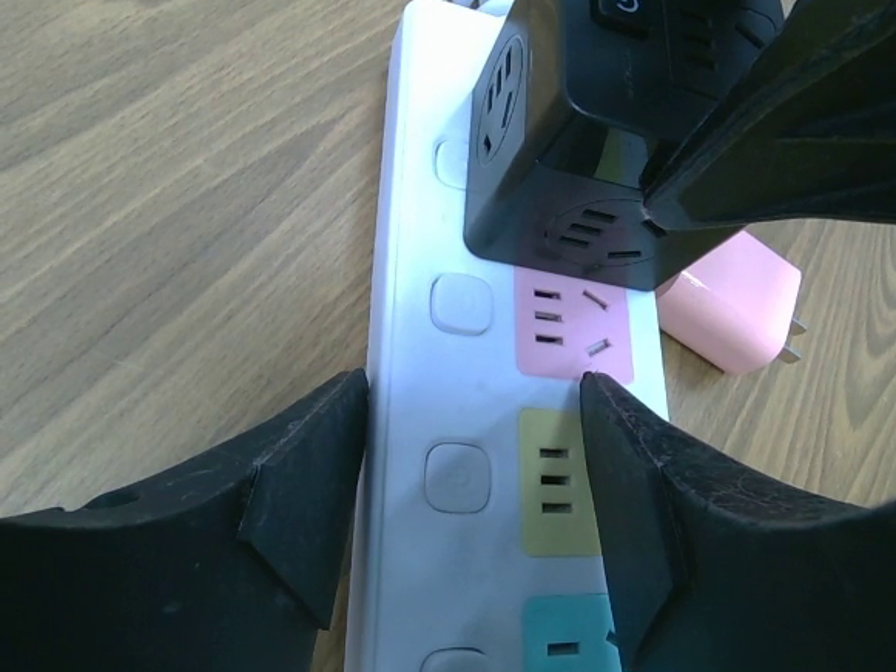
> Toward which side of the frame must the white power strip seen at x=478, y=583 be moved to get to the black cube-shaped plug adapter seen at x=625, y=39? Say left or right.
Right
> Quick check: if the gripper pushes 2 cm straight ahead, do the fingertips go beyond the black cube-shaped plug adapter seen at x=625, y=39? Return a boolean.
False
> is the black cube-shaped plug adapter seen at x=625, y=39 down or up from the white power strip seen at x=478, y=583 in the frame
Up
